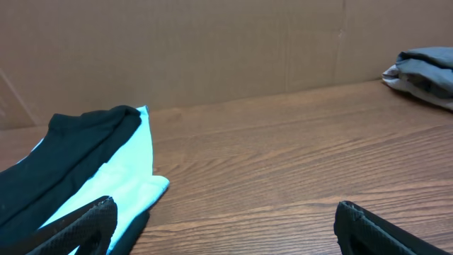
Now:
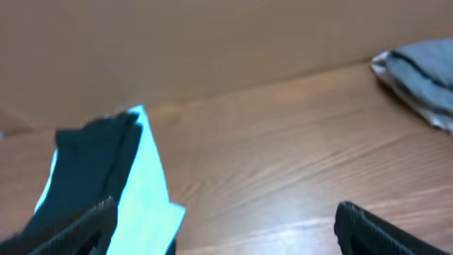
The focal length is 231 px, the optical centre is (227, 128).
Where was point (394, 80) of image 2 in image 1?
[410, 78]
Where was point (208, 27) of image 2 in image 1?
[217, 23]
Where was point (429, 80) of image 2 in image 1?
[449, 70]
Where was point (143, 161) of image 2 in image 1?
[134, 145]
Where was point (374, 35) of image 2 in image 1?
[379, 50]
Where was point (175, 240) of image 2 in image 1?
[149, 213]
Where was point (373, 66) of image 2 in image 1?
[384, 79]
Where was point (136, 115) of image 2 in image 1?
[139, 111]
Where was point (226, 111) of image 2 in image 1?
[231, 111]
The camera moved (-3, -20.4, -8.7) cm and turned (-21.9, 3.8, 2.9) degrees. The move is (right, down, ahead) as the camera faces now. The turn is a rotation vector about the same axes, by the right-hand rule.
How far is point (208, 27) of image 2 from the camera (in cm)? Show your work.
Match in image 1: (217, 23)
Lens distortion: small
Without the rotation = (217, 23) rotated by (21.9, -3.8, -2.9) degrees = (186, -114)
Parallax in y = -114 − 27 = -141 px
Pixels from centre = -114 − 128 = -242 px
Depth = (focal length × move down − pixels from centre × move ahead) ÷ parallax = (231 × (-20.4) − (-242) × (-8.7)) ÷ (-141) = (-4712.4 − 2105.4) ÷ (-141) = -6817.8 ÷ (-141) = 48.4 cm
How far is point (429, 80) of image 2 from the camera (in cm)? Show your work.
Match in image 1: (449, 70)
Lens distortion: small
Without the rotation = (449, 70) rotated by (21.9, -3.8, -2.9) degrees = (455, -45)
Parallax in y = -45 − 80 = -125 px
Pixels from centre = -45 − 128 = -173 px
Depth = (focal length × move down − pixels from centre × move ahead) ÷ parallax = (231 × (-20.4) − (-173) × (-8.7)) ÷ (-125) = (-4712.4 − 1505.1) ÷ (-125) = -6217.5 ÷ (-125) = 49.7 cm
